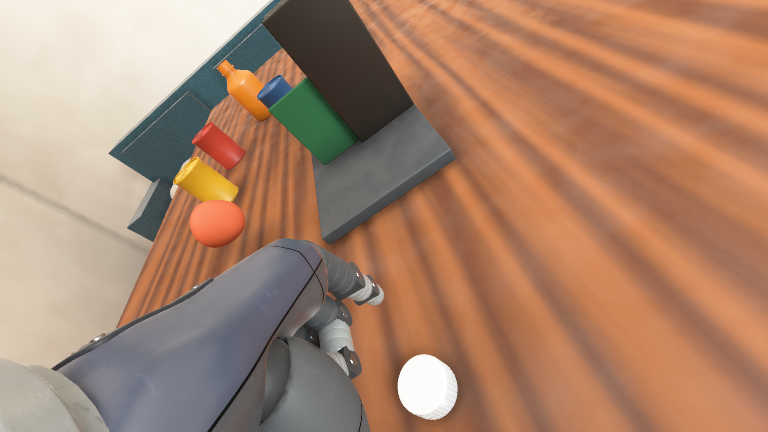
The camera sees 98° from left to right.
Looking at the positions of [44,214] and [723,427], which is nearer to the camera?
[723,427]

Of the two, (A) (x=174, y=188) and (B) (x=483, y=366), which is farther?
(A) (x=174, y=188)

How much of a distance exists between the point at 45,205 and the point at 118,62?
1244mm

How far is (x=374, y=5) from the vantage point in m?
0.84

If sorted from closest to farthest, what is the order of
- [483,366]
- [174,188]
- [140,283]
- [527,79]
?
1. [483,366]
2. [527,79]
3. [140,283]
4. [174,188]

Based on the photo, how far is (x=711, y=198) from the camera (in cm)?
18.7

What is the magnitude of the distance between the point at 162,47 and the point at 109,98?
0.49 meters

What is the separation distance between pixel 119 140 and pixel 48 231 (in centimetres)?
90.2

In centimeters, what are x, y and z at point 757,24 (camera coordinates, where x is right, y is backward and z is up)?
(26.0, -23.2, 13.3)

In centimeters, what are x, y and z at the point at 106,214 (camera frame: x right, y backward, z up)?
(-213.9, -256.8, 1.2)

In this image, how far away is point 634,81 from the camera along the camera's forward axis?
262mm

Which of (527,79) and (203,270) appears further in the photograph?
(203,270)

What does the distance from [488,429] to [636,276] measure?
4.63 inches

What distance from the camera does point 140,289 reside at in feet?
1.98

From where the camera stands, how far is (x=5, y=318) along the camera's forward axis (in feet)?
6.10

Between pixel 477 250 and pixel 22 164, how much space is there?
318.3 centimetres

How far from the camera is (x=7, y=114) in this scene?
79.82 inches

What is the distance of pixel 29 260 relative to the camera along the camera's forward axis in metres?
2.11

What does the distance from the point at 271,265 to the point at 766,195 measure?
0.808 feet

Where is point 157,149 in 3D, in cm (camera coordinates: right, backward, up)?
(-135.6, -199.4, 39.8)

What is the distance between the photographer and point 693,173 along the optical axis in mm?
199

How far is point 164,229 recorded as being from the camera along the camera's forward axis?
73.4cm

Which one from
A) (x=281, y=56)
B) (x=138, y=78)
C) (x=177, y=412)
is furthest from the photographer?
(x=138, y=78)
